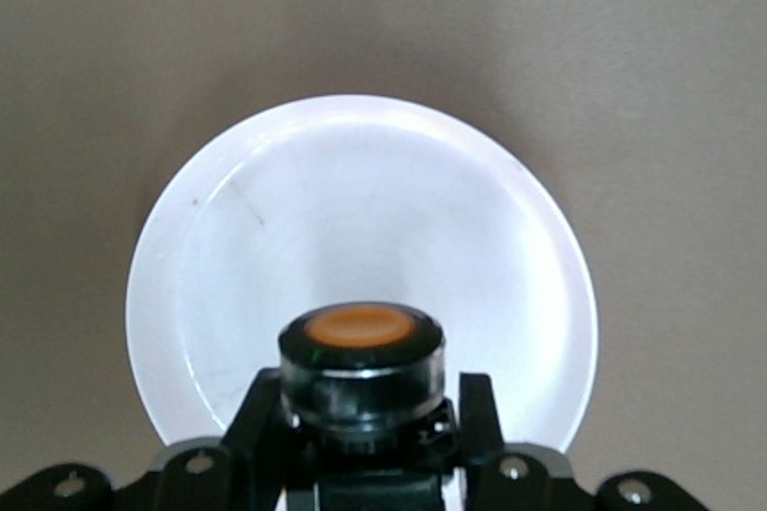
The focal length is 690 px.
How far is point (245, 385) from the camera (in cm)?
28.8
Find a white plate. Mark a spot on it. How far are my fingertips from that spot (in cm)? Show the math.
Where the fingertips would meet: at (379, 413), depth: about 16.4 cm
White plate: at (331, 199), depth: about 27.6 cm
Ahead = object depth - fingertip depth = 27.6 - 16.4 = 11.2 cm
Right of the fingertips: about -2.6 cm
Down from the fingertips: about -4.5 cm
Straight-line distance = sqrt(ahead^2 + right^2 + down^2) = sqrt(11.2^2 + (-2.6)^2 + (-4.5)^2) = 12.3 cm
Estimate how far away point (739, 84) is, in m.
0.262
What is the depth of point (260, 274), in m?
0.283
